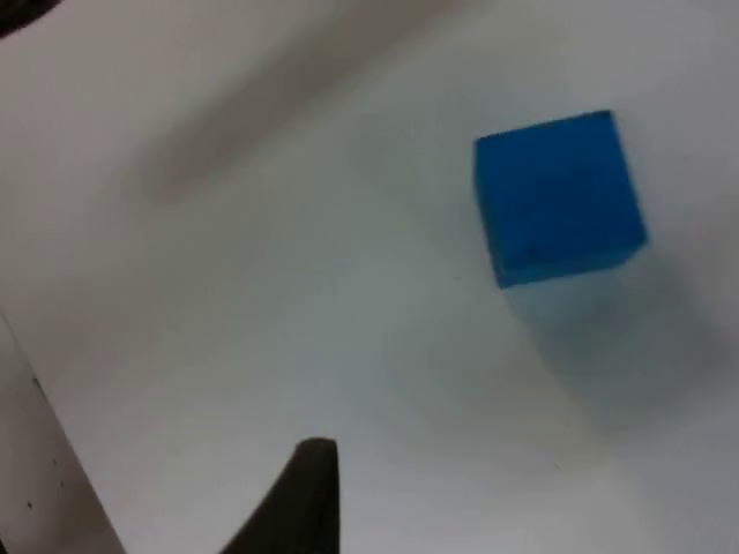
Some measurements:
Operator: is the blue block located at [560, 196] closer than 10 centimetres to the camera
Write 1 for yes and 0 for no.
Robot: 0
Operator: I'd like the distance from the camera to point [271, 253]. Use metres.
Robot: 0.312 metres, roughly.
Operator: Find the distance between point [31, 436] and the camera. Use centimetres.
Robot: The camera is 31.5 centimetres from point [31, 436].
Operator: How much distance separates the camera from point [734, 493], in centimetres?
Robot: Depth: 27.5 centimetres.
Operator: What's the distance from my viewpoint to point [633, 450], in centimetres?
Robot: Maybe 28.1 centimetres.
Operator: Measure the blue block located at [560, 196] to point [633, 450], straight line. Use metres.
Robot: roughly 0.108 metres
